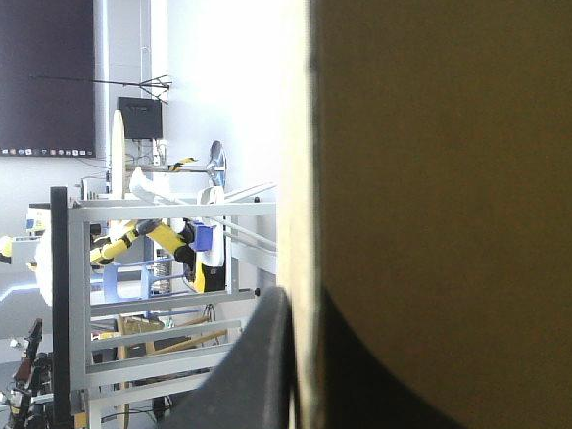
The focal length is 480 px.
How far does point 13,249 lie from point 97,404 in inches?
44.14

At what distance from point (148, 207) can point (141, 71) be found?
306.7cm

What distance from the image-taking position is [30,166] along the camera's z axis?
12.881 feet

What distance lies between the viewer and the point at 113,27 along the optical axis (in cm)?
413.0

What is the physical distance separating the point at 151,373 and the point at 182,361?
10.2 centimetres

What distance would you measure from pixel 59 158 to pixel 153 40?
1.298m

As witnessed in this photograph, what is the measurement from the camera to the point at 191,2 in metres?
3.523

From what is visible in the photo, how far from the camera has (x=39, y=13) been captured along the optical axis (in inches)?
152.90

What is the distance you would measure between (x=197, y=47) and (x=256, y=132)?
1.251 m

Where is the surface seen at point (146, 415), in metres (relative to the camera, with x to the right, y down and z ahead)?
(-0.827, 1.193, 2.964)

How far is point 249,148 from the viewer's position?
2.637 metres

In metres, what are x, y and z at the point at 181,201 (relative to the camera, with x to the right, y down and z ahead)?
(-0.427, -0.055, 1.988)

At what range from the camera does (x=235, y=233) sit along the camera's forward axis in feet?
7.801

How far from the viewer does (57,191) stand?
134.7cm

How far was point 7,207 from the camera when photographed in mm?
3873

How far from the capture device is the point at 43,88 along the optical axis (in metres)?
3.920

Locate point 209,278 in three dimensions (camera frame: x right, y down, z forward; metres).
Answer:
(-0.412, 0.343, 2.620)

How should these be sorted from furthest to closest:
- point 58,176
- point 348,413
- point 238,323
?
point 58,176 > point 238,323 > point 348,413

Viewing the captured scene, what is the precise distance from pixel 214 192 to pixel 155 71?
2600mm

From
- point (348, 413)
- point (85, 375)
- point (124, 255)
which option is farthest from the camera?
point (124, 255)

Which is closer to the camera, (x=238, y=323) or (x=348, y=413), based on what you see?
(x=348, y=413)

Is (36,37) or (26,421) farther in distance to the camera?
(36,37)
